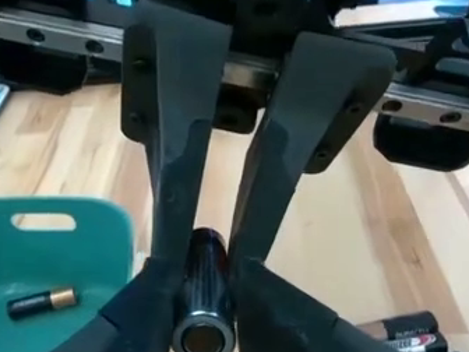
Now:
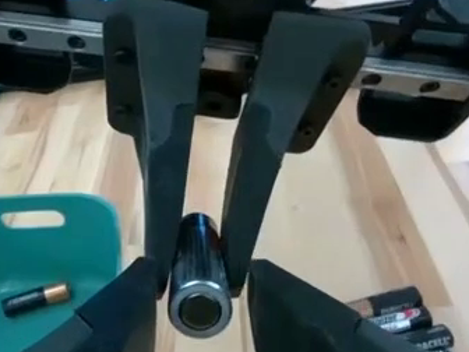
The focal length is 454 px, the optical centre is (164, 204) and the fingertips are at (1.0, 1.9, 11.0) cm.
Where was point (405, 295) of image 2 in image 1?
[420, 320]
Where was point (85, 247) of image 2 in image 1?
[95, 253]
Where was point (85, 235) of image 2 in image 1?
[96, 240]
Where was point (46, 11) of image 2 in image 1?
[66, 14]
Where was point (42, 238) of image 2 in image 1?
[51, 241]
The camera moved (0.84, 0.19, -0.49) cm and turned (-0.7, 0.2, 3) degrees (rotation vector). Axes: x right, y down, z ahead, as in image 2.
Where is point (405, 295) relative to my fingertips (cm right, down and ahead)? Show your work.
Match in image 1: (420, 320)
Lens distortion: small
With the camera's turn undone = (420, 320) rotated by (0.7, -0.2, -3) degrees = (423, 300)
Shift in x = 423 - 405 = 18 px
Pixels from centre = 423 - 164 = 259 px
Depth = (focal length * move right - pixels from centre * move ahead) / shift = (454 * 0.84 - 259 * (-0.49)) / 18 = (381.36 - (-126.91)) / 18 = 508.27 / 18 = 28.2 cm
Right of the camera = (x - centre x) * depth / focal length = (405 - 164) * 28.2 / 454 = 15.0 cm
Down from the camera = (y - centre y) * depth / focal length = (295 - 204) * 28.2 / 454 = 5.7 cm
Offset = (right, down, depth) - fingertips = (15.0, 5.7, 28.2) - (1.0, 1.9, 11.0) = (14.0, 3.8, 17.2) cm
Is that point where the fingertips would close? no
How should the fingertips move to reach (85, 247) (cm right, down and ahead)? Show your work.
Match in image 1: (95, 253)
Lens distortion: small
With the camera's turn undone = (95, 253) rotated by (0.7, -0.2, -3) degrees = (96, 251)
Shift in x = 96 - 85 = 11 px
Pixels from centre = 96 - 164 = -68 px
Depth = (focal length * move right - pixels from centre * move ahead) / shift = (454 * 0.84 - (-68) * (-0.49)) / 11 = (381.36 - 33.32) / 11 = 348.04 / 11 = 31.6 cm
Right of the camera = (x - centre x) * depth / focal length = (85 - 164) * 31.6 / 454 = -5.5 cm
Down from the camera = (y - centre y) * depth / focal length = (247 - 204) * 31.6 / 454 = 3.0 cm
Offset = (right, down, depth) - fingertips = (-5.5, 3.0, 31.6) - (1.0, 1.9, 11.0) = (-6.5, 1.1, 20.6) cm
Is that point where the fingertips would close? no
